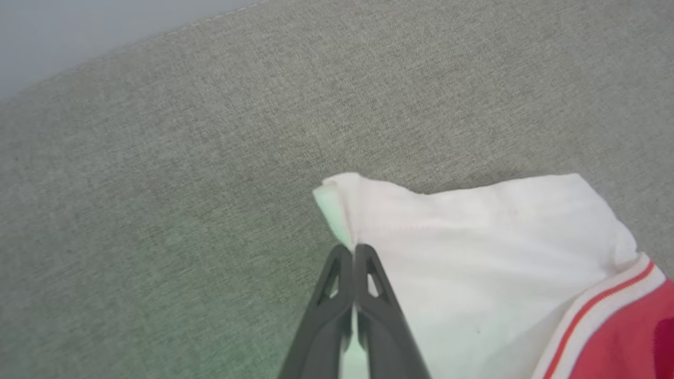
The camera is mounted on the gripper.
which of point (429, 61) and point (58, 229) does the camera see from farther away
Point (429, 61) is the more distant one.
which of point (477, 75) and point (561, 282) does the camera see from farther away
Point (477, 75) is the more distant one.
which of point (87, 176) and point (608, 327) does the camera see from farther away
Point (87, 176) is the more distant one.
